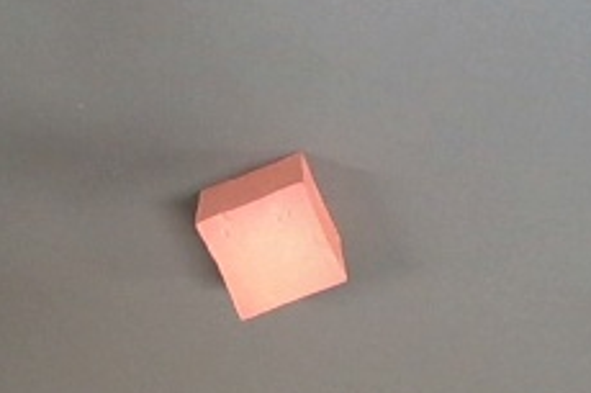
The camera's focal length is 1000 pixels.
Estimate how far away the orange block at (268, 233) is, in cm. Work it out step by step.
Real size ~ 7.2 cm
Endpoints: (246, 175), (294, 300)
Apparent size = sqrt((294 - 246)**2 + (300 - 175)**2) = 134 px
Distance = focal length * real size / apparent size = 1000 * 7.2 / 134 = 53.7 cm
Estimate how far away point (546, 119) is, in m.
0.557
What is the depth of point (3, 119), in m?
0.571
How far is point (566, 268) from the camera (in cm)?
58.0
